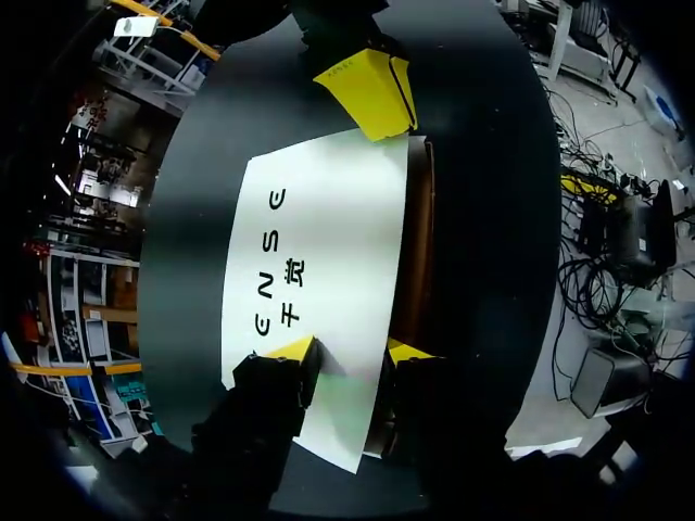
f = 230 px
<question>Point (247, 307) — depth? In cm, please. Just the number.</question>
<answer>13.5</answer>
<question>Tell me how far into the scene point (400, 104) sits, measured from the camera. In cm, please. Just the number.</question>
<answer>7.2</answer>
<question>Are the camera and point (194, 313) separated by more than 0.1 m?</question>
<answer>Yes</answer>
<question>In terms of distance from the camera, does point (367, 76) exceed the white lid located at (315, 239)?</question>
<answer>No</answer>
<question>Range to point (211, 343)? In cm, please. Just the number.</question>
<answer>22.1</answer>
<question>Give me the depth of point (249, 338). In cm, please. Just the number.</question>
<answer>13.1</answer>
